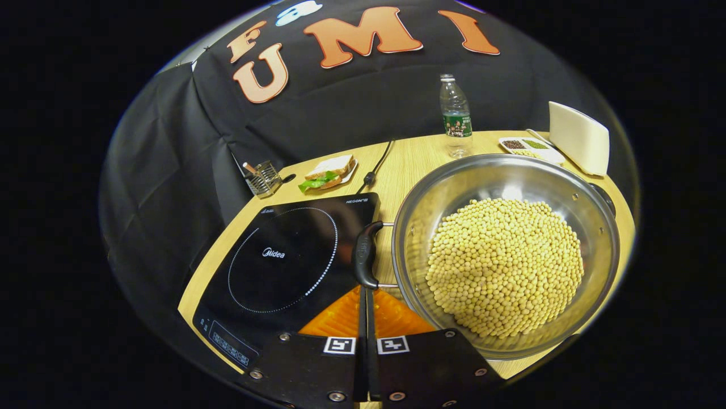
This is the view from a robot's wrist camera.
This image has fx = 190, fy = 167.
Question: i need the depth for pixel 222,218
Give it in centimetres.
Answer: 70 cm

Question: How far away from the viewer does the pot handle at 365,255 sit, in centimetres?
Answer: 15 cm

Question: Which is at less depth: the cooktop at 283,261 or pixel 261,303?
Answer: pixel 261,303

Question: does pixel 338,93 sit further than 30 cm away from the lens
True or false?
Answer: true

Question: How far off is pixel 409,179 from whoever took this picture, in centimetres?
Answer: 36 cm

